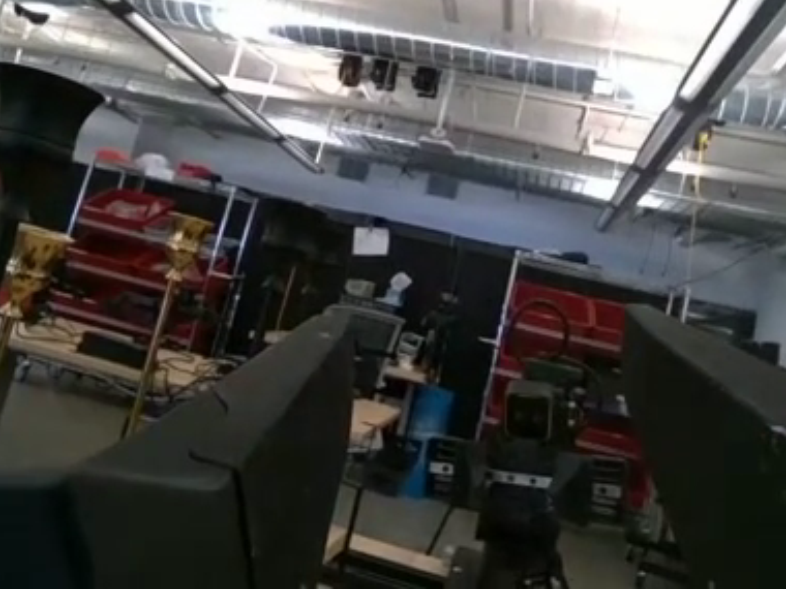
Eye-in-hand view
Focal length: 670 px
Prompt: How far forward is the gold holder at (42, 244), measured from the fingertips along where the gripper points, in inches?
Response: 8.5 inches

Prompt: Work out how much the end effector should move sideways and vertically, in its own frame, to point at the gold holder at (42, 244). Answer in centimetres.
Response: Left 20.7 centimetres, down 7.0 centimetres

